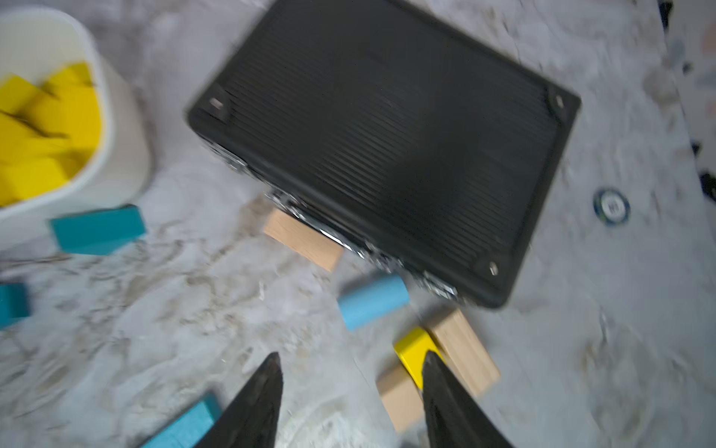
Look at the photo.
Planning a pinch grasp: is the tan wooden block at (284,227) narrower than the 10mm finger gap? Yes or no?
No.

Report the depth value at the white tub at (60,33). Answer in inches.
8.7in.

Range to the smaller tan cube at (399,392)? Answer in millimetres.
202mm.

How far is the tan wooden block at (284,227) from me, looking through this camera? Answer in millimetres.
236mm.

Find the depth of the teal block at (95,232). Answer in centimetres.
21.5cm.

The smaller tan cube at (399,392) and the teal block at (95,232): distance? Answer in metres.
0.285m.

